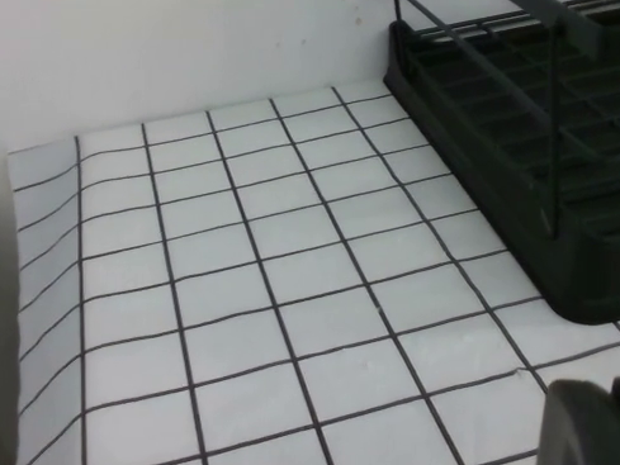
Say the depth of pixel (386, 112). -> Roughly 61.0 centimeters
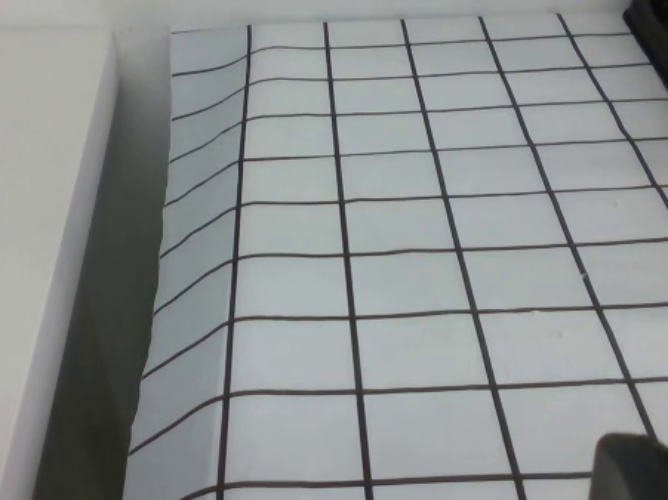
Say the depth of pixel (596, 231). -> Roughly 44.0 centimeters
